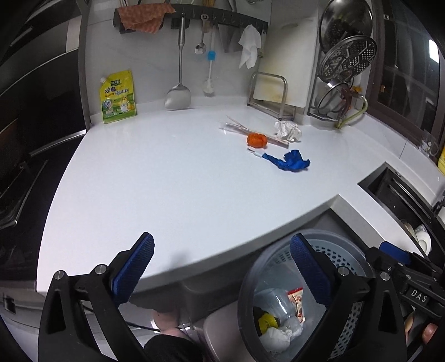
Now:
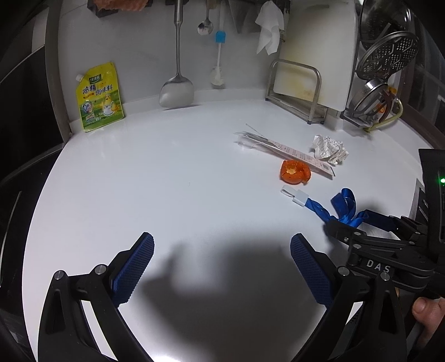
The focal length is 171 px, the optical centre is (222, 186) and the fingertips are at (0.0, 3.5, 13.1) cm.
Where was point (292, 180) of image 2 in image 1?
[255, 145]
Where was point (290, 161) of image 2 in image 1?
[253, 133]
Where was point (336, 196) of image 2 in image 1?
[287, 153]
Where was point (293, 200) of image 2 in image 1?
[254, 154]
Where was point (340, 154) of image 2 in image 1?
[294, 132]
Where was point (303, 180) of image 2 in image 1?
[262, 144]
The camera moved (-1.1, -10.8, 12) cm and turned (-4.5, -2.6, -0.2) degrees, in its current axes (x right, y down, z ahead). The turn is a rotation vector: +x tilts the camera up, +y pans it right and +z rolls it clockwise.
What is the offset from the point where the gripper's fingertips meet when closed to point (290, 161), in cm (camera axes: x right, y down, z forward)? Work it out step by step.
Match in image 1: (253, 133)
Lens distortion: small
With the camera's turn undone = (253, 133) rotated by (4.5, 2.6, 0.2) degrees = (262, 117)
Shift in y = 117 - 161 = -44 px
Pixels from centre = 117 - 186 = -69 px
Depth = (focal length · move down - pixels from centre · move ahead) / shift = (171 · (-10.8) - (-69) · 12) / (-44) = (-1846.8 - (-828)) / (-44) = -1018.8 / (-44) = 23.2 cm
Right of the camera ≈ 9.7 cm
Down from the camera ≈ -3.7 cm
From the fingertips = (right, down, depth) - fingertips = (9.7, -3.7, 23.2) - (0.0, 3.5, 13.1) = (9.7, -7.2, 10.1) cm
Between the fingers? no
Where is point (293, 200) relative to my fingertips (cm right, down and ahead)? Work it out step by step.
Match in image 1: (254, 154)
Lens distortion: small
With the camera's turn undone = (254, 154) rotated by (4.5, 2.6, 0.2) degrees = (263, 140)
Shift in y = 140 - 200 = -60 px
Pixels from centre = 140 - 186 = -46 px
Depth = (focal length · move down - pixels from centre · move ahead) / shift = (171 · (-10.8) - (-46) · 12) / (-60) = (-1846.8 - (-552)) / (-60) = -1294.8 / (-60) = 21.6 cm
Right of the camera ≈ 9.6 cm
Down from the camera ≈ 1.9 cm
From the fingertips = (right, down, depth) - fingertips = (9.6, 1.9, 21.6) - (0.0, 3.5, 13.1) = (9.6, -1.6, 8.5) cm
Between the fingers? no
